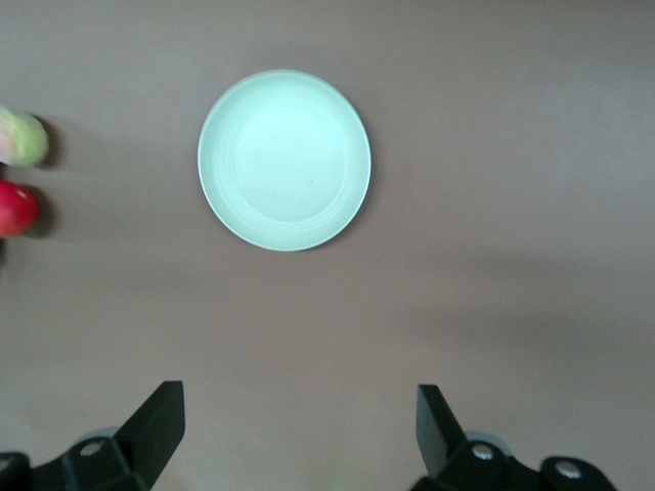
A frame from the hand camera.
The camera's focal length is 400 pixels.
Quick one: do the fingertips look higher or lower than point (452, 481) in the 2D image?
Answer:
higher
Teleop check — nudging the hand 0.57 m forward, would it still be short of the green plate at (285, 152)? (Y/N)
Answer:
N
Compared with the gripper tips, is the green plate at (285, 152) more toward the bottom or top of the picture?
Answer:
top
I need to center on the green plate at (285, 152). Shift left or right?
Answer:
left
